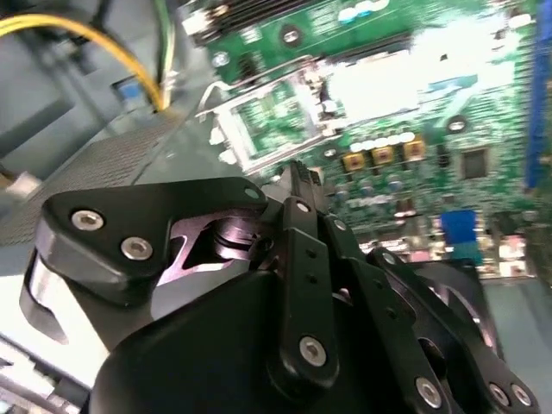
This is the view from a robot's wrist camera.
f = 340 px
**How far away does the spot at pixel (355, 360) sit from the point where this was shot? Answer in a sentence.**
The spot at pixel (355, 360) lies at roughly 7.5 cm from the camera.

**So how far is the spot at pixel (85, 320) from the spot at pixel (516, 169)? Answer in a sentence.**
Taking depth into account, the spot at pixel (85, 320) and the spot at pixel (516, 169) are 23.3 cm apart.

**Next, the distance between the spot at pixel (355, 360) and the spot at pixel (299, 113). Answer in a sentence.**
The vector from the spot at pixel (355, 360) to the spot at pixel (299, 113) has a length of 16.1 cm.

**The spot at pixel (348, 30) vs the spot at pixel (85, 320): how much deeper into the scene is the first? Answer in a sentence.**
Seen from the camera, the spot at pixel (348, 30) lies further off than the spot at pixel (85, 320) by about 10.7 cm.

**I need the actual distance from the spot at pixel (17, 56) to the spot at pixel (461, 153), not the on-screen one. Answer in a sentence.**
The actual distance between the spot at pixel (17, 56) and the spot at pixel (461, 153) is close to 27.6 cm.

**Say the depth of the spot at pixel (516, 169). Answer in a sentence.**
The scene depth at the spot at pixel (516, 169) is 20.4 cm.

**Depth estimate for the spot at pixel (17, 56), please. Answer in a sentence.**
By my estimate, the spot at pixel (17, 56) is 20.6 cm from the camera.

